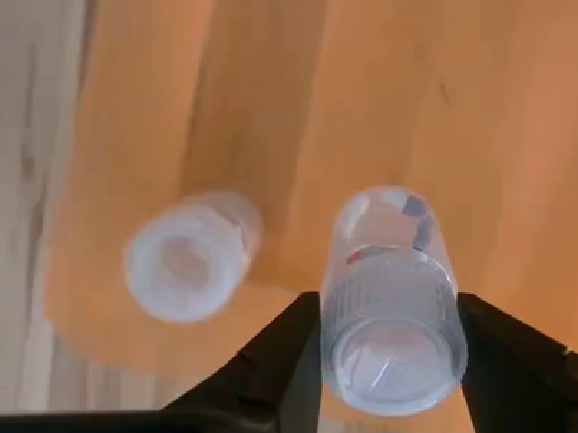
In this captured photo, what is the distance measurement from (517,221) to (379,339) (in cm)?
12.5

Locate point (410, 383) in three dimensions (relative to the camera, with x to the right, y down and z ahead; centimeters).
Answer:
(2.6, 3.6, 9.5)

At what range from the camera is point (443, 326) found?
9.2 cm

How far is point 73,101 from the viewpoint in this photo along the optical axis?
19.3cm

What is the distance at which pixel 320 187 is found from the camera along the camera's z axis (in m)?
0.191

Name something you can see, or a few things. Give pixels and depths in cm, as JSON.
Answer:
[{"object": "pill bottle", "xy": [395, 324], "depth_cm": 9.3}]

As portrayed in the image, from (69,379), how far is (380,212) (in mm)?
161

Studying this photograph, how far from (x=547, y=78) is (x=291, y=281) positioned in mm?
134

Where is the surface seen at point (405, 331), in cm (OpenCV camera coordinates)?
(2.4, 2.4, 9.3)

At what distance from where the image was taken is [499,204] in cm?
18.7

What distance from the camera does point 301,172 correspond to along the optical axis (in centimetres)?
19.1

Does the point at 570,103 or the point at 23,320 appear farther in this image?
the point at 23,320

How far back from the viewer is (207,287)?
0.139 m

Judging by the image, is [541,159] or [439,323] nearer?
[439,323]

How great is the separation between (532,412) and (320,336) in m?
0.040

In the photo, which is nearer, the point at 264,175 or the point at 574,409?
the point at 574,409

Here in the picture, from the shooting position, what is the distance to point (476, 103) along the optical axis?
0.181m

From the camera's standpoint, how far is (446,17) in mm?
176
